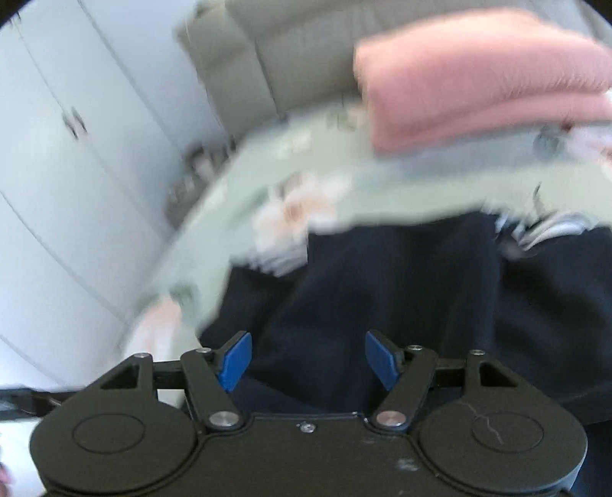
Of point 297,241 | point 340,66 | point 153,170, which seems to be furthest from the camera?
point 153,170

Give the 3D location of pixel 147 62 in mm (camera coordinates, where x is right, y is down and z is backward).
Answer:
(-851, -1076, -1020)

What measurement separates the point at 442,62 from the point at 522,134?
0.649 feet

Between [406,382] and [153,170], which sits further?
[153,170]

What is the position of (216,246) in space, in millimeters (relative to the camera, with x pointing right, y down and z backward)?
(-184, -43, -537)

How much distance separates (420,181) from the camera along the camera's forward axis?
40.8 centimetres

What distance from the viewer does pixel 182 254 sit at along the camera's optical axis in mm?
592

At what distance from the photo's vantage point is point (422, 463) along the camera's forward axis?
0.139 ft

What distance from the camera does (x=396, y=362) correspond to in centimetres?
9.7

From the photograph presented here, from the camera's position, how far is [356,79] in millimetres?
811

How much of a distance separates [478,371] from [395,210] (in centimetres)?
33.8

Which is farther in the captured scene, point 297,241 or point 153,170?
point 153,170

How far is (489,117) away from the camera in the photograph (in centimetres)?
38.1

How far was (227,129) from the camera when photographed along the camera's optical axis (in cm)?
103.6

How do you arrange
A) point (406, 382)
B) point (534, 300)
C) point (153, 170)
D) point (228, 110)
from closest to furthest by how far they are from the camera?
point (406, 382)
point (534, 300)
point (228, 110)
point (153, 170)

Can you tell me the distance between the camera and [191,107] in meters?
1.216

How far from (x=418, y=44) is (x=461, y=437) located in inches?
24.51

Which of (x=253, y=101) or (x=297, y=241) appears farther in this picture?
(x=253, y=101)

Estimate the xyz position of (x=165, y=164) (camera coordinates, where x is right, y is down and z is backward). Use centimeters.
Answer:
(-78.7, -56.5, -134.0)

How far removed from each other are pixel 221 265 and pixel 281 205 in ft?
0.531

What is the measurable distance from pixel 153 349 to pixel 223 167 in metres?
1.021

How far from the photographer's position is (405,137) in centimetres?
46.2

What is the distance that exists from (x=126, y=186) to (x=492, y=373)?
1.491 meters
